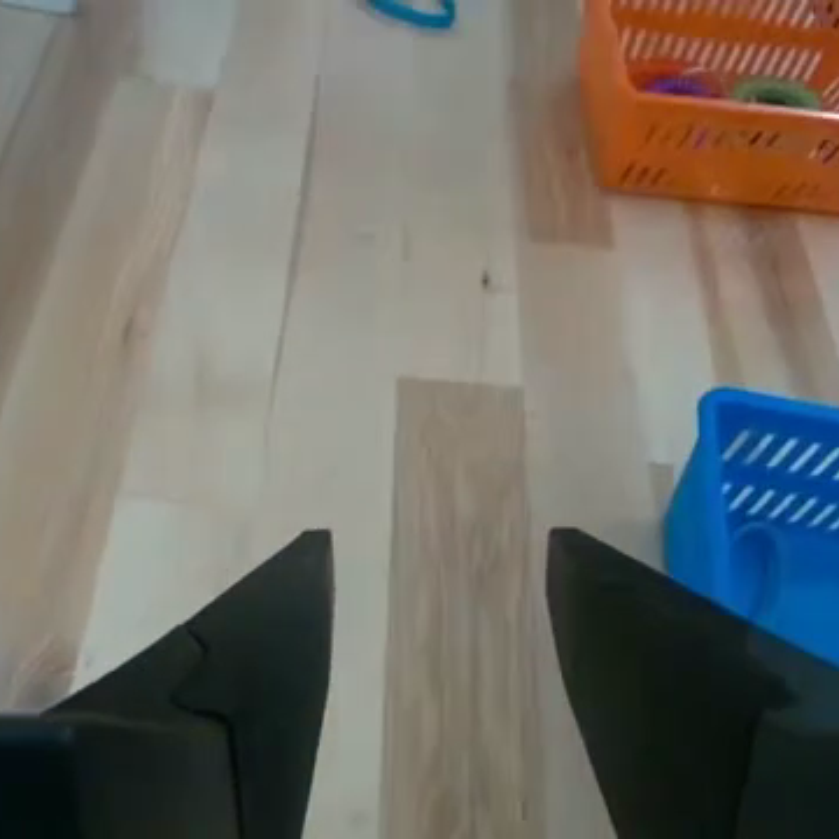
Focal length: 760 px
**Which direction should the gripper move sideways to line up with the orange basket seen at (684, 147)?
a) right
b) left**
a) right

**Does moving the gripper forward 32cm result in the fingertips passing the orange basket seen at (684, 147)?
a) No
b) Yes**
b) Yes

